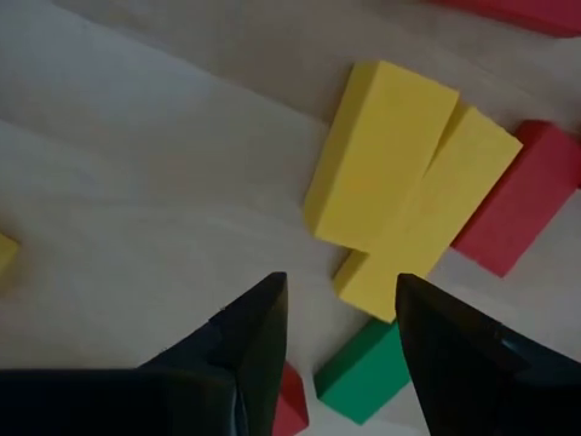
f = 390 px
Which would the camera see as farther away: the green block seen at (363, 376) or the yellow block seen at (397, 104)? the green block
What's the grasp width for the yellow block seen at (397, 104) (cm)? ~3.5 cm
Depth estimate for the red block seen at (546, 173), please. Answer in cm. ~15.3 cm
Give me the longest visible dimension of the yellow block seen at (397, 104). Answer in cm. ~5.9 cm
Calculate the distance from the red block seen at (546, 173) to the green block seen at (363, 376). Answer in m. ~0.113 m
